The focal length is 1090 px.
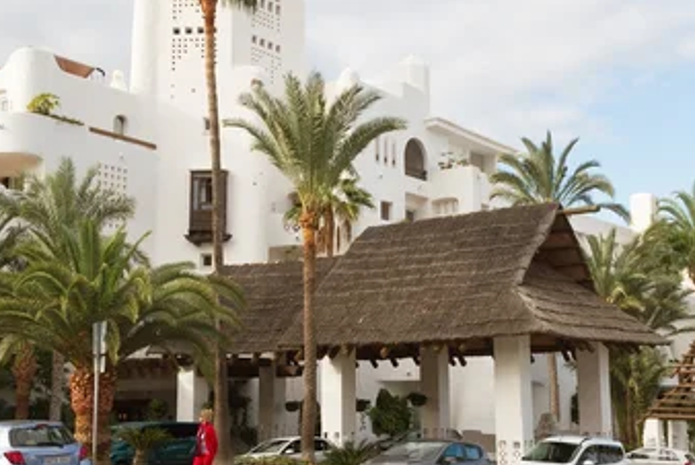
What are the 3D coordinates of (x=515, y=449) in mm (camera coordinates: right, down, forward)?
(4083, 5281, 26656)

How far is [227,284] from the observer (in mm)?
25449

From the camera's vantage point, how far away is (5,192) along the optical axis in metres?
37.4

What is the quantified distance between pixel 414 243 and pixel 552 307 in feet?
18.9

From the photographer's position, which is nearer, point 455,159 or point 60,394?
point 60,394

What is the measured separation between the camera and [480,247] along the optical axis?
98.2 ft

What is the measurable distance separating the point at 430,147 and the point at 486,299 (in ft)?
104

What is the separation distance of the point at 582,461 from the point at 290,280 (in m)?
13.8

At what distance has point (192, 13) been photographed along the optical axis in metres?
52.3

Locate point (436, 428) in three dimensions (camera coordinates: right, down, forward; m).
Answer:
(2.63, 5.76, 32.13)

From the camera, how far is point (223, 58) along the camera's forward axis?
51991mm

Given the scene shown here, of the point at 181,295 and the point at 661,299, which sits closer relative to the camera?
the point at 181,295

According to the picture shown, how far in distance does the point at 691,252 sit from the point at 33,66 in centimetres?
3055

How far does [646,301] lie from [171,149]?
74.7 ft

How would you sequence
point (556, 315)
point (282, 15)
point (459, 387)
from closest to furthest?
1. point (556, 315)
2. point (459, 387)
3. point (282, 15)

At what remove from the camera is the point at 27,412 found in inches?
1287

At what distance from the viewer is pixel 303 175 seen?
94.3ft

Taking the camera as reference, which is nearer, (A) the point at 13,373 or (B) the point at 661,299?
(A) the point at 13,373

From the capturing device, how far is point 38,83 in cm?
4519

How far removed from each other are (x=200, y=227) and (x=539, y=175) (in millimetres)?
15047

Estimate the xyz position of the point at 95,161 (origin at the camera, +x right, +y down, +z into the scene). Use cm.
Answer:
(-1039, -293, 4505)

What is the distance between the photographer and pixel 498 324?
26.4m

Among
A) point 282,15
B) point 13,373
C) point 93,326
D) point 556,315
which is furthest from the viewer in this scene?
point 282,15
